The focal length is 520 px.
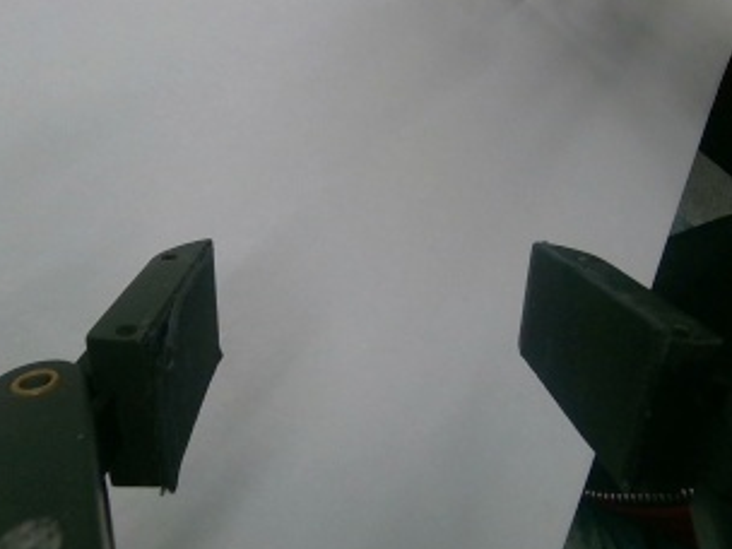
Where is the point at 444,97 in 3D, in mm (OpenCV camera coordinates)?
(38, -87, 258)

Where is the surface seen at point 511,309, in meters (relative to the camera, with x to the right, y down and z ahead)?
(0.057, 0.014, 0.214)

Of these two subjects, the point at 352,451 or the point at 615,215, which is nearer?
the point at 352,451

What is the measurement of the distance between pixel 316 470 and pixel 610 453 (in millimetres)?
95

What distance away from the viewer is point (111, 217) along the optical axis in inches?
6.59

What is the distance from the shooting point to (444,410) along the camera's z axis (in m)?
0.183

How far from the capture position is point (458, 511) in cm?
16.9

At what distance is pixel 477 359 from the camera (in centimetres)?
19.7

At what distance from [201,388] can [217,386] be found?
6.7 centimetres

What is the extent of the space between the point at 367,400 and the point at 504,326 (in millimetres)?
67

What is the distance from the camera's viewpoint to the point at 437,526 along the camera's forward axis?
164mm

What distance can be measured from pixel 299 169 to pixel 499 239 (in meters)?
0.090

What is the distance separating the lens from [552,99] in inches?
11.43

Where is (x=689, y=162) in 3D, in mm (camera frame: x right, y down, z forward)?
(182, -63, 311)

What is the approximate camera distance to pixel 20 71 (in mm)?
178

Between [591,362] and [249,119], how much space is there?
0.165 m

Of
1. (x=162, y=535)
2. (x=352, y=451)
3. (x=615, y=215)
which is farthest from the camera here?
(x=615, y=215)

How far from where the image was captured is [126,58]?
0.198 metres

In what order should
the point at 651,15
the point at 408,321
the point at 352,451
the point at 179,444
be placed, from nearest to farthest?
1. the point at 179,444
2. the point at 352,451
3. the point at 408,321
4. the point at 651,15

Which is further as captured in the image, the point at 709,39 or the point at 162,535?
the point at 709,39

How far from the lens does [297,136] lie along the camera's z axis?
0.699 ft

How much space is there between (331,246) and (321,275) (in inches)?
0.52

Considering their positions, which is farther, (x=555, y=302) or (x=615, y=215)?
(x=615, y=215)
